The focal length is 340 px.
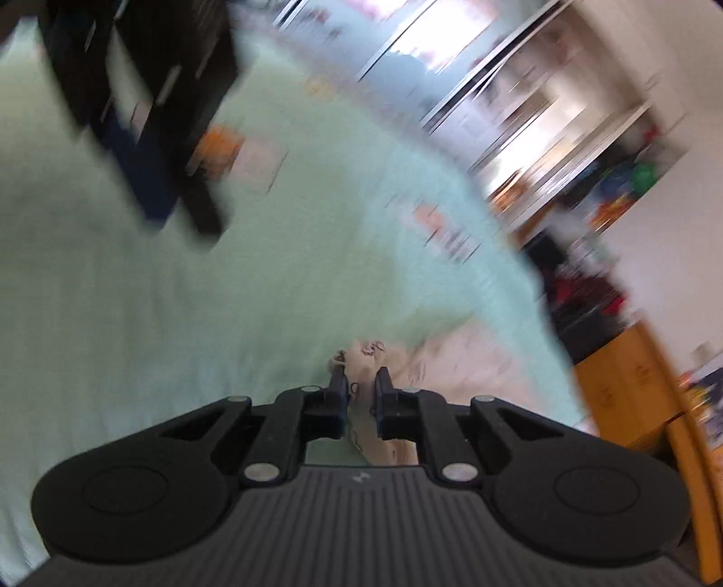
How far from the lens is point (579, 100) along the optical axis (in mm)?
2158

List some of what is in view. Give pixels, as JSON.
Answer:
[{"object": "white garment", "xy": [407, 361]}]

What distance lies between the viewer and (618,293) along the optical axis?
3.942 ft

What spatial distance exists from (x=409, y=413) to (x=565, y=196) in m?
2.681

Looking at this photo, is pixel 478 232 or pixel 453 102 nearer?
pixel 478 232

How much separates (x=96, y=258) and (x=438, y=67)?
7.720 ft

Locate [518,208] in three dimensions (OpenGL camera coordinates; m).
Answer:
(1.294, 0.714, -2.546)

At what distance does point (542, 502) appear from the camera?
1.70 inches

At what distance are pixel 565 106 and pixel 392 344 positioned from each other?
3159 mm

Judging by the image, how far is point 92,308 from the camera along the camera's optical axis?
10.4cm

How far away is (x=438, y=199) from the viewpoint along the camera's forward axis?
572 millimetres

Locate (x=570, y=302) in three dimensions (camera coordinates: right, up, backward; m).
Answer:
(0.884, -0.037, -1.243)

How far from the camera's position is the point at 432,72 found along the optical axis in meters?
1.854

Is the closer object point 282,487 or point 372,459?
point 282,487

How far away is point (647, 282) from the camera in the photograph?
1.358 metres

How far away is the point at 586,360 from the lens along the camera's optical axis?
3.288ft

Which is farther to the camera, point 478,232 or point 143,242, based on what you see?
point 478,232

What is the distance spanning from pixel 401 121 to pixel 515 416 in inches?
44.23
